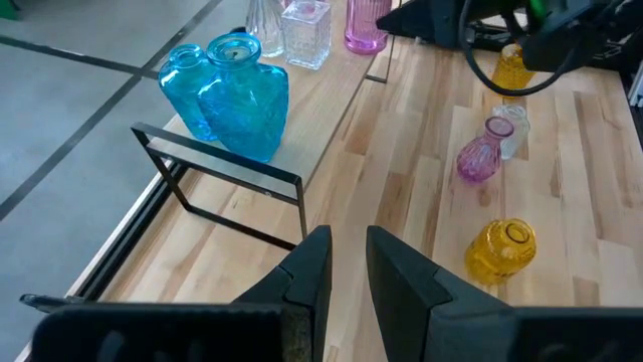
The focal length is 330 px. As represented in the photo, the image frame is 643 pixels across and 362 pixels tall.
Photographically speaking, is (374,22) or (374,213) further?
(374,213)

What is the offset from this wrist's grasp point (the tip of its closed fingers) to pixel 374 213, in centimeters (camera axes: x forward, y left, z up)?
(37.9, -6.6, -2.6)

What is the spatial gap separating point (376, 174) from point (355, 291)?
0.632ft

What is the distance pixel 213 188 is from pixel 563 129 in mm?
621

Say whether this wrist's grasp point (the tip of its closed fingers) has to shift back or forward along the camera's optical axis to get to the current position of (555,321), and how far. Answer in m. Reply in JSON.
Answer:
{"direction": "back", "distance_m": 0.074}

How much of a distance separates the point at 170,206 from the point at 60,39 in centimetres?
259.7

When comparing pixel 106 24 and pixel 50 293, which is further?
pixel 106 24

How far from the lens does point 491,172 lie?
0.483 metres

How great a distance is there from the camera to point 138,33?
2300mm

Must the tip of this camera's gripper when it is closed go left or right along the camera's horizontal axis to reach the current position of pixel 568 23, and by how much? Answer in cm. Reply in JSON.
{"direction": "right", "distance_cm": 19.3}

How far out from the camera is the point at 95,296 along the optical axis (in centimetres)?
41.7

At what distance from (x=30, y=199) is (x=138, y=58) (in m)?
1.101

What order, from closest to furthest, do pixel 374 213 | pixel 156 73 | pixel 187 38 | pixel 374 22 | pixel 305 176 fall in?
pixel 305 176 < pixel 374 22 < pixel 374 213 < pixel 156 73 < pixel 187 38

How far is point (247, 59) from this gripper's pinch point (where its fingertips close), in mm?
211

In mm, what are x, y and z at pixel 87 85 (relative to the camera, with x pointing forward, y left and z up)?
(1972, 1443, 598)

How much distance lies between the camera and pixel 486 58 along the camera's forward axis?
0.701 m

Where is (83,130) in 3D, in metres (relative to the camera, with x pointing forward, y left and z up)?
(1.759, 1.308, 0.292)

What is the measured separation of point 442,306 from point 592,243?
0.540 m

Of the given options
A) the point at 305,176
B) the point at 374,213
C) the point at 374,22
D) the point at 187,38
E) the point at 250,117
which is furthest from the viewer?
the point at 187,38

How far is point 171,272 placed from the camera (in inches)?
17.32

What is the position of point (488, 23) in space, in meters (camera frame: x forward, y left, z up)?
(0.756, -0.388, 0.375)

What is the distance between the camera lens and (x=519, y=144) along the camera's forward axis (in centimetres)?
53.2

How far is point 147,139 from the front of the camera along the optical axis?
35.9cm

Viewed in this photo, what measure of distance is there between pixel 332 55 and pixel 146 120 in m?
1.667

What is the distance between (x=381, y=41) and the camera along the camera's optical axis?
46.4 cm

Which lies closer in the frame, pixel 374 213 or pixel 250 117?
pixel 250 117

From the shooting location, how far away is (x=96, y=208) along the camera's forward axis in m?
1.472
